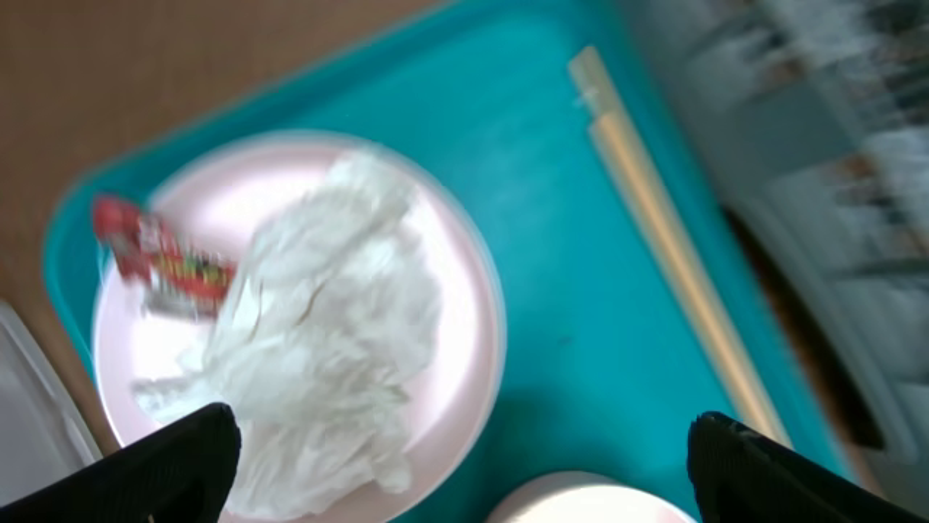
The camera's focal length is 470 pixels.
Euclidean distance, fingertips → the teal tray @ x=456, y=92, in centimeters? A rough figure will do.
21
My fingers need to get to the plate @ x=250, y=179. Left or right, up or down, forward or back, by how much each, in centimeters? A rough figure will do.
left by 11, up by 0, forward by 17
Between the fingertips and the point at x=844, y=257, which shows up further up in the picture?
the point at x=844, y=257
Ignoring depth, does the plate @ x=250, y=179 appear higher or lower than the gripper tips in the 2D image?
higher
